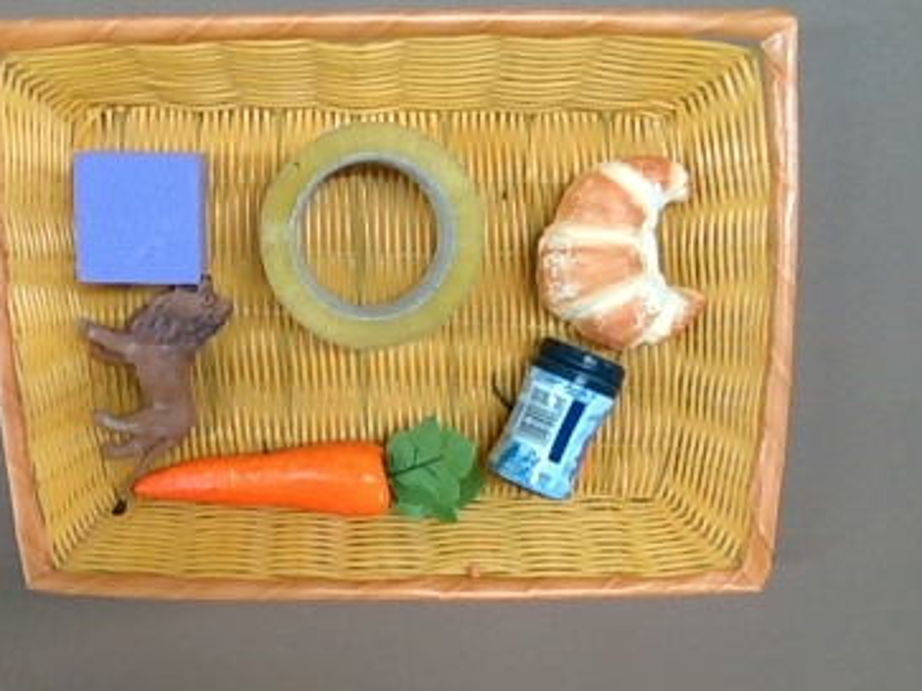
<question>Along its longest axis, how long is the small dark-lidded blue jar located at 575,384, in m?</question>
<answer>0.076 m</answer>
<question>Would a 0.055 m slot accommodate the small dark-lidded blue jar located at 575,384 widthwise?</question>
<answer>yes</answer>
<question>How far is the golden croissant located at 603,283 from the purple cube located at 140,199, in m?</question>
<answer>0.230 m</answer>
<question>Between the yellow basket located at 534,97 and the small dark-lidded blue jar located at 575,384, how far is it, in m?</question>
<answer>0.147 m</answer>
<question>the tape located at 364,326 how wide
Measure in m.</question>
<answer>0.109 m</answer>
